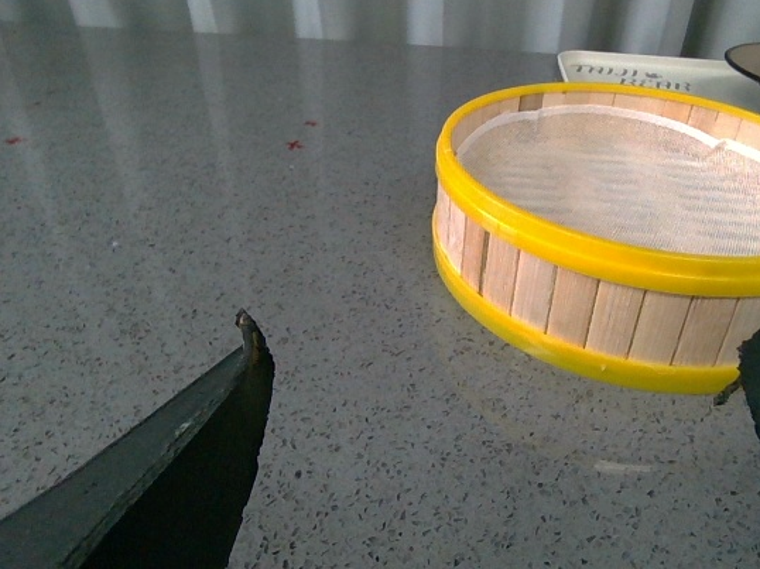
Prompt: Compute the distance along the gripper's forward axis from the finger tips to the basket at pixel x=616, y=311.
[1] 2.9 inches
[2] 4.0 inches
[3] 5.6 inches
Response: 2

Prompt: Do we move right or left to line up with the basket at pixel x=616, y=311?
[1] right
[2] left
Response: 1

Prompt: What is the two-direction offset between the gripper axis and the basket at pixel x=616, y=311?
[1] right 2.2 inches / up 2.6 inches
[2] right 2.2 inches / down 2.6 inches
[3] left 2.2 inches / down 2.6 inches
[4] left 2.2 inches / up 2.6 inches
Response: 2

